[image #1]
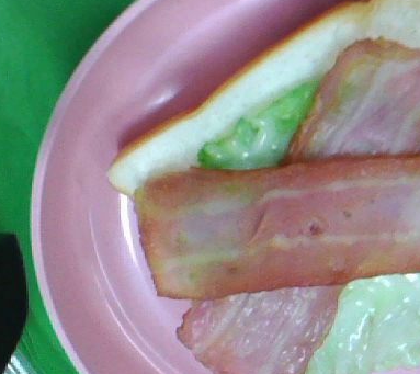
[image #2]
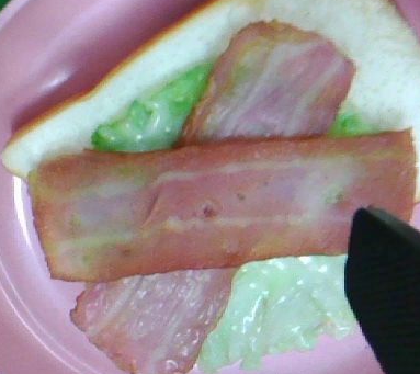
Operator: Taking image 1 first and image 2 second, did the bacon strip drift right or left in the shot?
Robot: Left
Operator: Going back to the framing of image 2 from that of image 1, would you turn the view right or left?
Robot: Right
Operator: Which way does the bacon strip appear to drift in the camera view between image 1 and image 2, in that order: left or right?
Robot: Left
